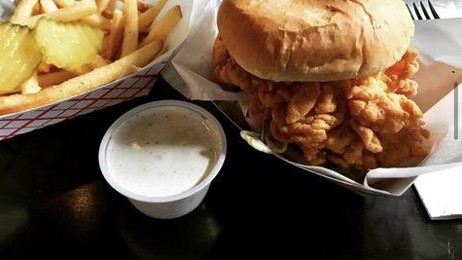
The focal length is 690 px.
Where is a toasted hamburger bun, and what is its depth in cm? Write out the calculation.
Position in the image: (313, 25)
Endpoints: (218, 23), (412, 27)
Size in pixels = √((412 - 218)² + (27 - 23)²) = 194 px
Actual size ≈ 10.1 cm
Distance = focal length · actual size / size in pixels = 690 · 10.1 / 194 = 35.9 cm
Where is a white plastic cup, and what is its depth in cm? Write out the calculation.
Position in the image: (171, 201)
Endpoints: (157, 217), (177, 100)
Size in pixels = √((177 - 157)² + (217 - 100)²) = 119 px
Actual size ≈ 6.1 cm
Distance = focal length · actual size / size in pixels = 690 · 6.1 / 119 = 35.4 cm
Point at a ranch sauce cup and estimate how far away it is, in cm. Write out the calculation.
Position in the image: (163, 157)
Endpoints: (103, 174), (225, 137)
Size in pixels = √((225 - 103)² + (174 - 137)²) = 127 px
Actual size ≈ 6.8 cm
Distance = focal length · actual size / size in pixels = 690 · 6.8 / 127 = 36.9 cm
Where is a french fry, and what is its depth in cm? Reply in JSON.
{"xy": [71, 85], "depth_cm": 38.8}
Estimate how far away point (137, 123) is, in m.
0.387
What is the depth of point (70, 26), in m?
0.418
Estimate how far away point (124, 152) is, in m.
0.372
